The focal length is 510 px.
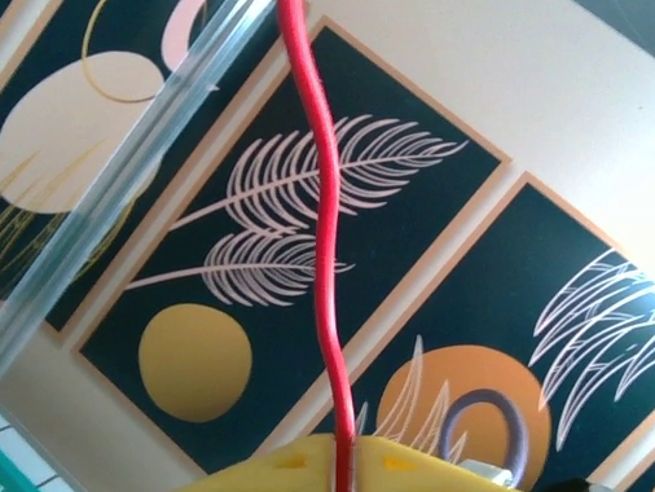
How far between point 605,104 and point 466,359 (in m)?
0.367

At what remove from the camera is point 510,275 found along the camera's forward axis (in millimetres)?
661

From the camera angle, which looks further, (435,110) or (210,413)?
(210,413)

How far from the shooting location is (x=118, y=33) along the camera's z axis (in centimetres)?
60.1

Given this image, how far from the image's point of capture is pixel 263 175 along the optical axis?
0.733 meters

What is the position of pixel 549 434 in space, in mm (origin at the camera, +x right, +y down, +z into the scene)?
(289, 245, 647)

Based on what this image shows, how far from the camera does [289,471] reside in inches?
2.93

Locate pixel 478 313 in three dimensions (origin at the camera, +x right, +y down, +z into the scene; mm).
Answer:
(199, 90, 669)

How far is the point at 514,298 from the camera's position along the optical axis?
660 millimetres

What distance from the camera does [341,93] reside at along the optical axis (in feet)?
2.337

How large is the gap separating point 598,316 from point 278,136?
487mm

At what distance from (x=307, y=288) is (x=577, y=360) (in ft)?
1.207

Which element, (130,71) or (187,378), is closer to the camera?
(130,71)

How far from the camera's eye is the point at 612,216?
63.6cm

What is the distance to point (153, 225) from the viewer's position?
766 mm

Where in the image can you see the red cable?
[325, 284]

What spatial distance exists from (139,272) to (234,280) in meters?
0.153
